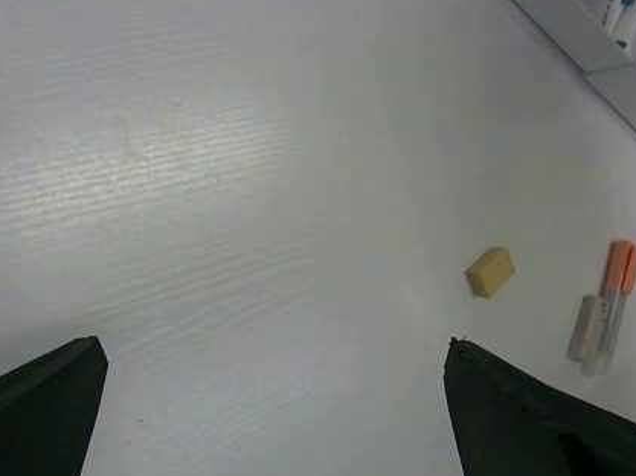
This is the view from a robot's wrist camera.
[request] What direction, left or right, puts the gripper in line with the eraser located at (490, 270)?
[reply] right
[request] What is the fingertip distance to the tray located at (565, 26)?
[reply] approx. 39.7 cm
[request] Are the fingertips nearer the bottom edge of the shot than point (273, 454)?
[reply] no
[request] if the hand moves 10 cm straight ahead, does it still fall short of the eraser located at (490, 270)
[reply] yes
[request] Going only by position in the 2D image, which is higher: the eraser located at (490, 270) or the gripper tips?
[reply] the eraser located at (490, 270)
